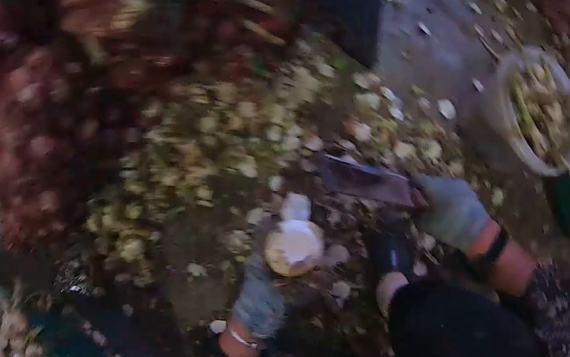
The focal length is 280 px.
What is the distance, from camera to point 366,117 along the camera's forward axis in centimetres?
64.4

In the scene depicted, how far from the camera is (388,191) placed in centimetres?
33.2

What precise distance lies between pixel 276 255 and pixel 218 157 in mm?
418

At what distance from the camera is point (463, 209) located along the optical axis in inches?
12.59

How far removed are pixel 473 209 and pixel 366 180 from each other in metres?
0.161

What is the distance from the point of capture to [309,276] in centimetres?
25.8

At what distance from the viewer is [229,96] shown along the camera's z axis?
63.4cm

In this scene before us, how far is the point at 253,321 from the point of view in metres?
0.274

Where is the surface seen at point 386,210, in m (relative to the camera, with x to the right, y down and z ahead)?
(0.216, 0.067, 0.572)

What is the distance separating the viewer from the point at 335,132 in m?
0.647

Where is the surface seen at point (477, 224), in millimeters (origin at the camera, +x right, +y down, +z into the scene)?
(258, 61, 312)

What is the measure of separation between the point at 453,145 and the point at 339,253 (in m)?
0.373

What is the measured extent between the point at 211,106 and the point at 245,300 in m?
0.453

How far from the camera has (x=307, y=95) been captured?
0.659 metres

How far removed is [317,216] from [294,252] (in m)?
0.340

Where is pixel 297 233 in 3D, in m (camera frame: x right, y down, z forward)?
(0.013, 0.054, 0.275)

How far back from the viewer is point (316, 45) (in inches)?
25.86
